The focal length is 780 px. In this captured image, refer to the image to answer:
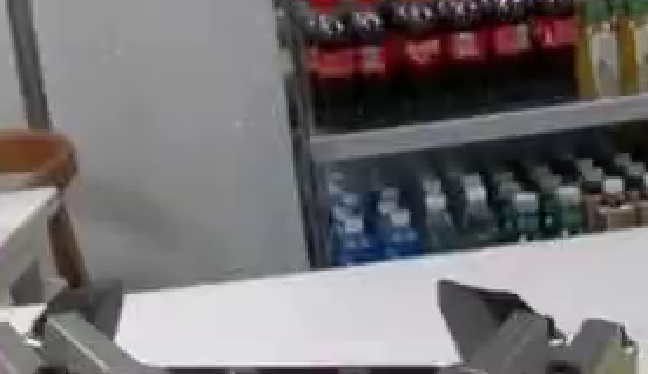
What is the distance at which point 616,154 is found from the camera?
59.68 inches

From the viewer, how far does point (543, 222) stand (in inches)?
56.18

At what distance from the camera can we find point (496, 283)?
0.538 m

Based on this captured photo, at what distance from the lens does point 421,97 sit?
133.9 centimetres

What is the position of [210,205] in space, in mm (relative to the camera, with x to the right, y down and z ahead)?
(-287, 45, 1930)

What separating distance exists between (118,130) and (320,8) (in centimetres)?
78.1

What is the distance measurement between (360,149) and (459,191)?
0.224 meters

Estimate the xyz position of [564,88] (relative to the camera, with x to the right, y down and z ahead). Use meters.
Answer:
(0.402, -0.169, 1.346)

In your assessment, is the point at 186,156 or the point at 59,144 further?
the point at 186,156

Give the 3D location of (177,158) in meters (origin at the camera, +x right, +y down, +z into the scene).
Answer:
(-0.365, -0.071, 1.896)

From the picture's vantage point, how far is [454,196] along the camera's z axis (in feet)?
4.618

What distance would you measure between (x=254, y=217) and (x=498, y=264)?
55.29 inches

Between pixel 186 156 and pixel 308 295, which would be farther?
pixel 186 156

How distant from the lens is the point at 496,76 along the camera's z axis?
133.7cm

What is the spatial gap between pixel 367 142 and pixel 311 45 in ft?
0.627

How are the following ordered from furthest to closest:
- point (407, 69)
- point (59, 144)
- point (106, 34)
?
point (106, 34) > point (59, 144) > point (407, 69)

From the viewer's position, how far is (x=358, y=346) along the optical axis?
47.7cm

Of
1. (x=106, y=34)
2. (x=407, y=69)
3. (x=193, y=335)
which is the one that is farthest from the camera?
(x=106, y=34)

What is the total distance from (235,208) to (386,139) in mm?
723

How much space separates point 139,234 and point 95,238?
0.118 m

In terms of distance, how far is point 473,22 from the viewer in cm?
129.2

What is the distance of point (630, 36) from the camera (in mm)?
1304

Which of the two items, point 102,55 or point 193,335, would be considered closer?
point 193,335
